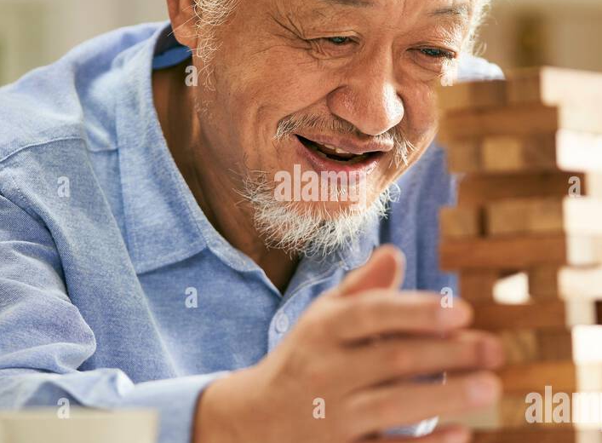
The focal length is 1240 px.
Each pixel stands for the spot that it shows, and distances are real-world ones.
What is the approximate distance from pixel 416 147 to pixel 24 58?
1310mm

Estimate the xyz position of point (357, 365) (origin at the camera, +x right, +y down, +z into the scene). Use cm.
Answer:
(3, 7, 59)

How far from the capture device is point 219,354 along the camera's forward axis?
1.10 meters

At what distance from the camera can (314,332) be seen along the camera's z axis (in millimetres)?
596

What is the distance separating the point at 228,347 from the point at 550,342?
0.53 meters

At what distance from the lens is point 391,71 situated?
102cm

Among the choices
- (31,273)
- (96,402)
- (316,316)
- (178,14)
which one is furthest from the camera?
(178,14)

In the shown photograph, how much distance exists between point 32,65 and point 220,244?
48.3 inches

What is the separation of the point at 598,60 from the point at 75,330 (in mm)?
1775

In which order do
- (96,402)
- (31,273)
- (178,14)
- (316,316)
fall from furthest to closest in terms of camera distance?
(178,14) > (31,273) > (96,402) > (316,316)

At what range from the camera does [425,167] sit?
4.09 feet

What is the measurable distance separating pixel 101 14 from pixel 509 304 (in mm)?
1757

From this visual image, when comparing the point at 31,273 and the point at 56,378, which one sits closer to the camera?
the point at 56,378

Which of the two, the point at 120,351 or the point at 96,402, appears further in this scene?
the point at 120,351

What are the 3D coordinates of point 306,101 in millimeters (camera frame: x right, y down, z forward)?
(4, -103, 1067)

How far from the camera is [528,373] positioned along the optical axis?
60 centimetres

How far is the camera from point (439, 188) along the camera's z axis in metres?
1.25

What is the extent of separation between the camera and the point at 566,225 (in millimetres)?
607

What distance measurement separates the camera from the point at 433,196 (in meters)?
1.25

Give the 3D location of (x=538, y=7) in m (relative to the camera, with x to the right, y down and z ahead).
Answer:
(0.41, -0.37, 2.15)

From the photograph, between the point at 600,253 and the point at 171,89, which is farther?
the point at 171,89

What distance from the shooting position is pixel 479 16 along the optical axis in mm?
1178

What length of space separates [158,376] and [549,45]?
1.59 metres
